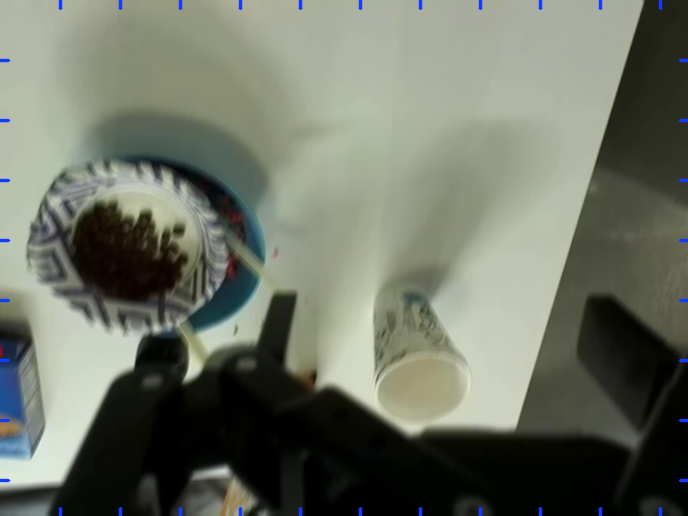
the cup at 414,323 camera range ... 0.51 m.
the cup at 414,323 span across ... 0.08 m.
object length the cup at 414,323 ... 0.13 m.
